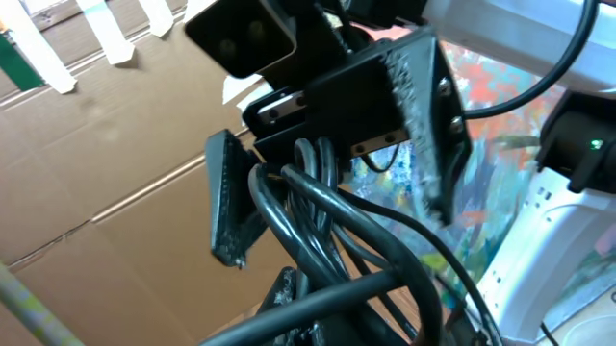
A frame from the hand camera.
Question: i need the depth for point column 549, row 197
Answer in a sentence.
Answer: It's roughly 29.2 centimeters from the lens.

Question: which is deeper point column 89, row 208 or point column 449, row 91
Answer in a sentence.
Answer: Point column 89, row 208, it's more distant.

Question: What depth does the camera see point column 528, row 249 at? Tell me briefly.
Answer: Looks like 30.3 centimeters.

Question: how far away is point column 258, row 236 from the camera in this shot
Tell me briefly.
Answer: Depth: 18.0 centimeters.

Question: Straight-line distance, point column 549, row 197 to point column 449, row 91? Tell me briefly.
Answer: roughly 22.5 centimeters

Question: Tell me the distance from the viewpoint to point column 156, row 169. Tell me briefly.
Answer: 75.1 centimeters from the camera.

